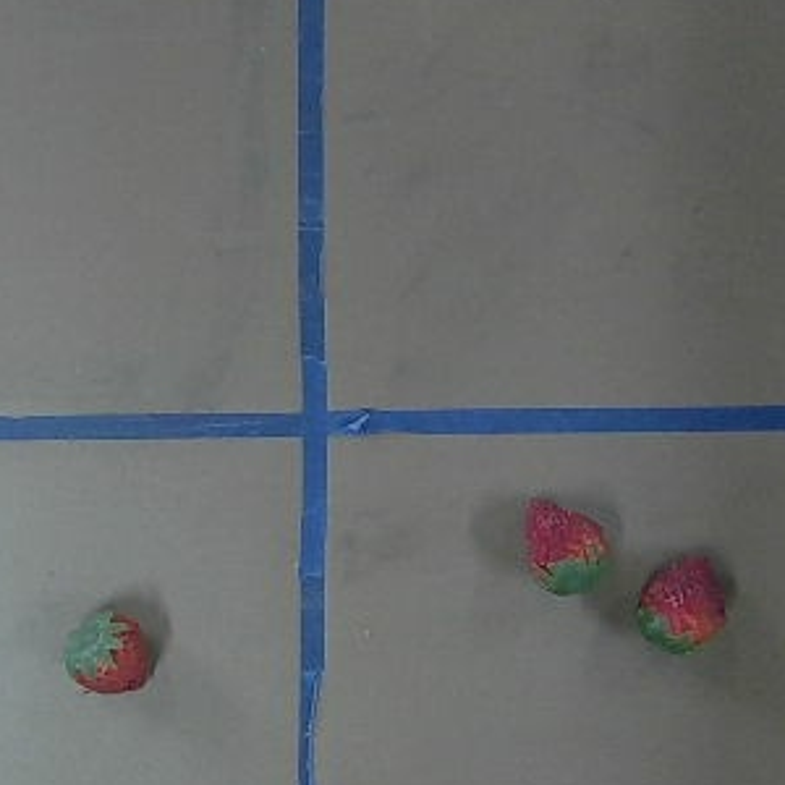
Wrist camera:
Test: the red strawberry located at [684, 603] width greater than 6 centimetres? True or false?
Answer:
false
